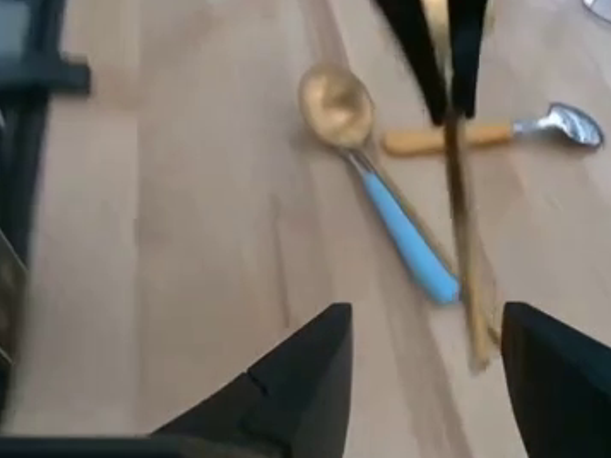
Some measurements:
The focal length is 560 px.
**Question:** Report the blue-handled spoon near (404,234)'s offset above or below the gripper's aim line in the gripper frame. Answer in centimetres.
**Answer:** Shift 5 cm down.

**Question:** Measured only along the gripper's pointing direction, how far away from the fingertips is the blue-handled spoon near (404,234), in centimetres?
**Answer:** 19 cm or so.

